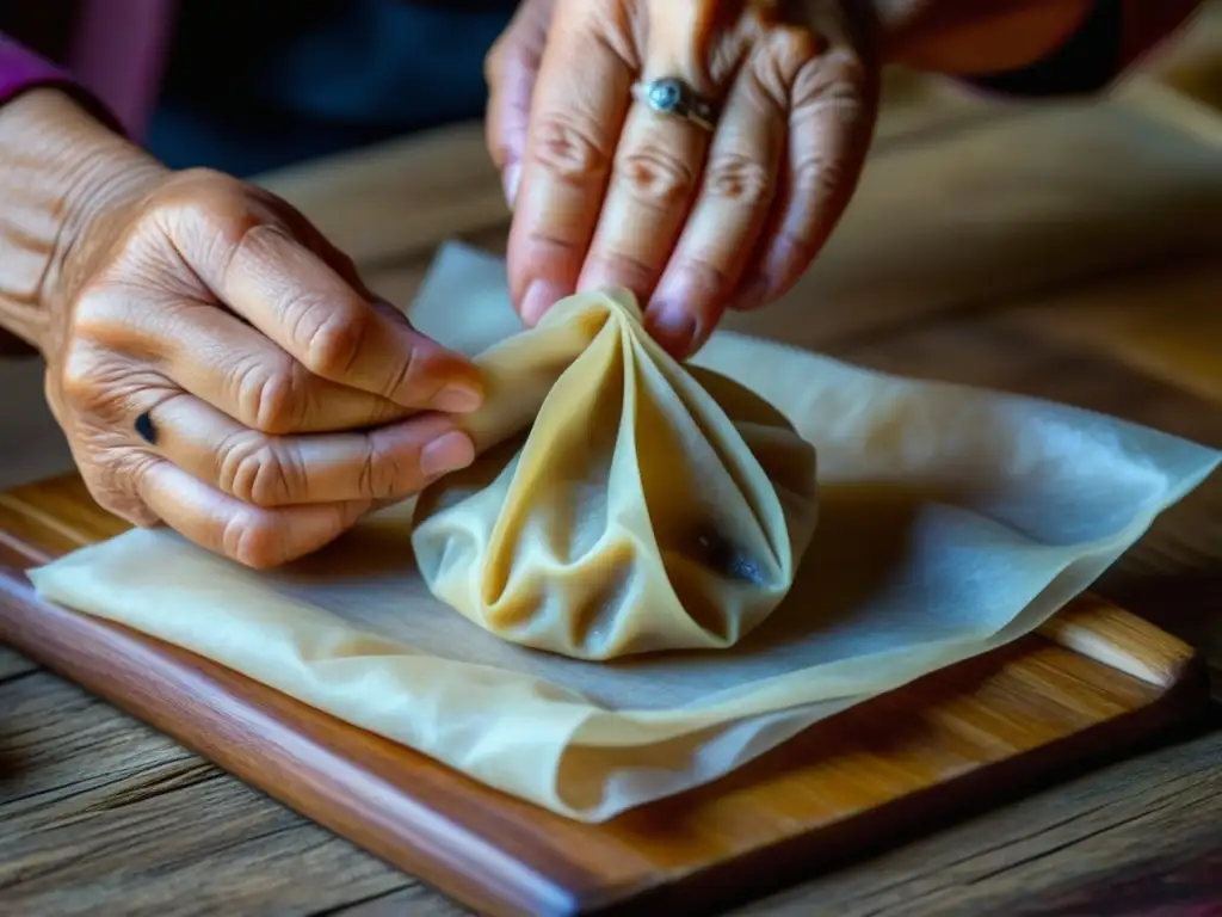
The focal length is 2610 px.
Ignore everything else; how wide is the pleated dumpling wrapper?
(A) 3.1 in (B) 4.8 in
A
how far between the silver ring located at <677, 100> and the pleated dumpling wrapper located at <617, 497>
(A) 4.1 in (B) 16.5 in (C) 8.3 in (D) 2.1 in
A
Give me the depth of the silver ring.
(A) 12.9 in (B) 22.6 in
B
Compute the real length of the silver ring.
0.8 in
